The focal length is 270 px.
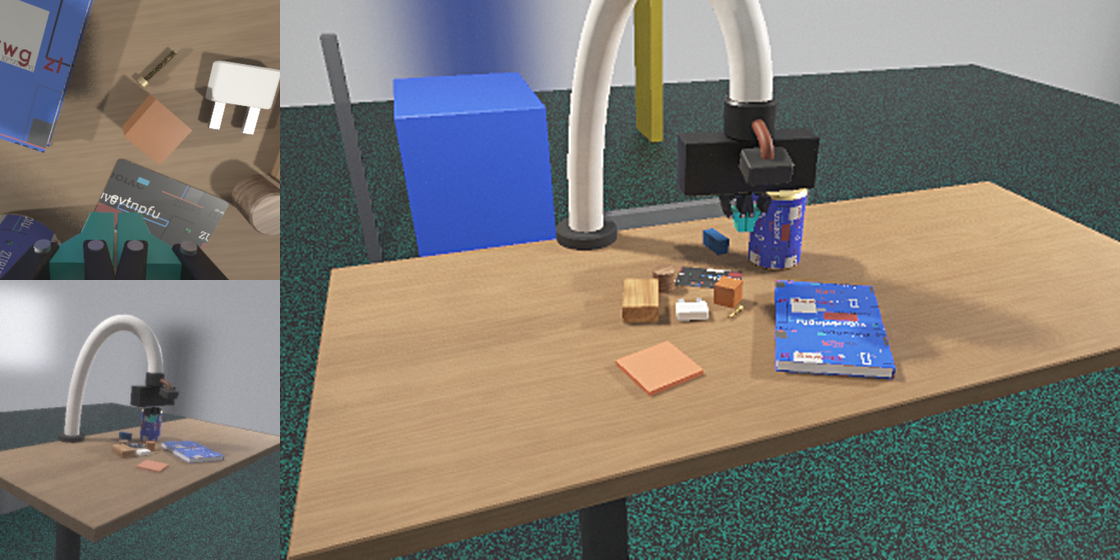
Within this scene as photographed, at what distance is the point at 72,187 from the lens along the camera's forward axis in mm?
190

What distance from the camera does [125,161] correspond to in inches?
7.36

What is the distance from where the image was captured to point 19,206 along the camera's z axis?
7.48 inches

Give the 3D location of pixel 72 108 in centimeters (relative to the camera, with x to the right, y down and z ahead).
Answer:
(-4.4, -2.0, 17.5)

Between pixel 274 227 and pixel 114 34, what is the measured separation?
15.4cm

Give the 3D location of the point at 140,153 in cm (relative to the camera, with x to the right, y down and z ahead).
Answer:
(0.0, 0.9, 18.7)

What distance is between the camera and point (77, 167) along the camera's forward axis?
7.32 inches

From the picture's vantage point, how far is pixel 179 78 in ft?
0.58

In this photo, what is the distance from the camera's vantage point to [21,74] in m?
0.15

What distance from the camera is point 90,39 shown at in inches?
6.51

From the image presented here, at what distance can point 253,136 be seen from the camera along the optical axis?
19.1 centimetres

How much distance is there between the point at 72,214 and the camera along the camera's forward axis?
0.640 feet

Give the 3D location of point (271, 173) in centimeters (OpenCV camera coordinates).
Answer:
(9.0, 2.3, 19.8)
